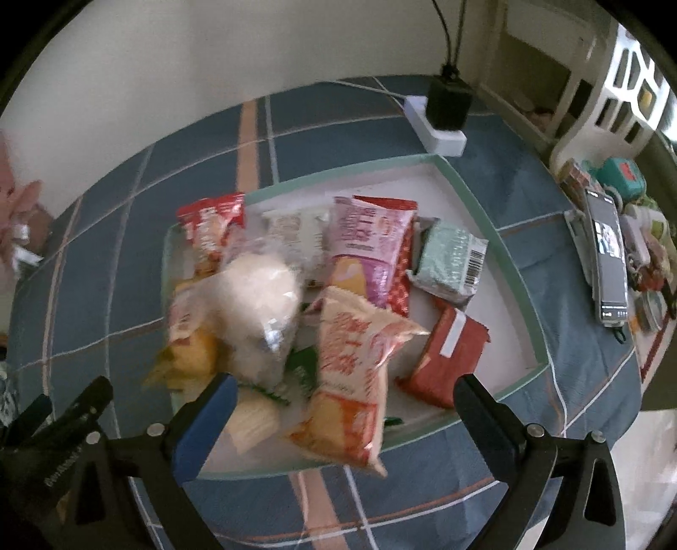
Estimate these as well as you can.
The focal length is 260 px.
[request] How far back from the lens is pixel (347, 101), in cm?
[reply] The depth is 32.7cm.
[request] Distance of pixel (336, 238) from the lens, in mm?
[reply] I'd estimate 183mm.
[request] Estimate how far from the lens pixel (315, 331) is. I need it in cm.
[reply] Looks like 19.3cm.
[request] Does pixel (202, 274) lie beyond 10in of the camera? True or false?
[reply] false
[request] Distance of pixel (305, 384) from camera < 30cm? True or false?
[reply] true
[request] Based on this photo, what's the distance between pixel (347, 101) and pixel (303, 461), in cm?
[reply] Around 46.1cm, point to point.
